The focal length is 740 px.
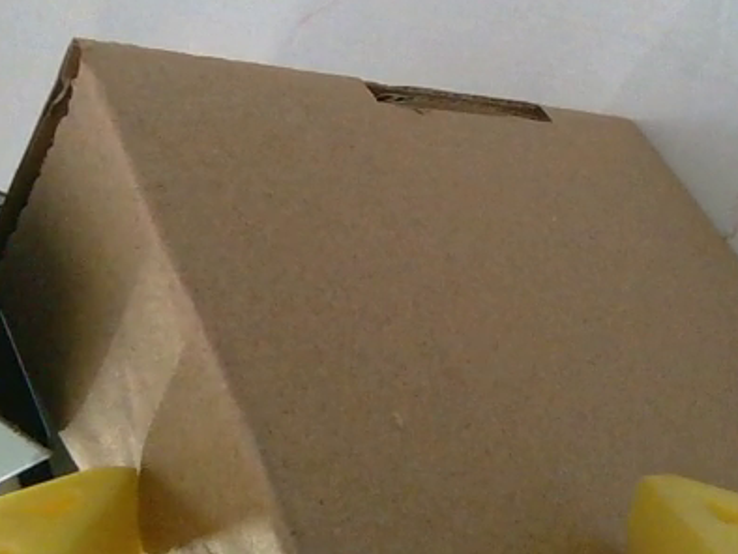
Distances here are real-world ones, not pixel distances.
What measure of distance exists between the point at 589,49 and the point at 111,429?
0.171 m

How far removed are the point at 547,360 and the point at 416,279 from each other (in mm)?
25

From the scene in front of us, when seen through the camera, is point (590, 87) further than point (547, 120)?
Yes

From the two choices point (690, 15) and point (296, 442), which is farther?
point (690, 15)

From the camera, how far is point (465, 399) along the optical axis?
99 millimetres

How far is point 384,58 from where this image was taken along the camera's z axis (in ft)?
0.872

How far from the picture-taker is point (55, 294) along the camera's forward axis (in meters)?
0.107

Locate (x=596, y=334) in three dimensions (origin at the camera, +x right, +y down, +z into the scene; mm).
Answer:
(39, 10, 126)

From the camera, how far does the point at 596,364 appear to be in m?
0.120

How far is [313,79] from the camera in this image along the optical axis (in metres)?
0.124

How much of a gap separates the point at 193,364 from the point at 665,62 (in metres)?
0.164

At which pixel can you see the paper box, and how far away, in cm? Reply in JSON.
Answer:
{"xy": [426, 320], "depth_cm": 10.3}

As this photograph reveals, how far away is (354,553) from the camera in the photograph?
76mm

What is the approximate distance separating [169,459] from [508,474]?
0.042 meters

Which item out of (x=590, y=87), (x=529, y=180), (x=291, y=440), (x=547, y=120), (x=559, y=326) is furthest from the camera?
(x=590, y=87)

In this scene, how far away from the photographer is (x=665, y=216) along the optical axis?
17.4 centimetres

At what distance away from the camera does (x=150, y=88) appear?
0.100 meters

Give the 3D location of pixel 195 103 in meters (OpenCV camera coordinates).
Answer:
(-0.024, -0.024, 0.103)
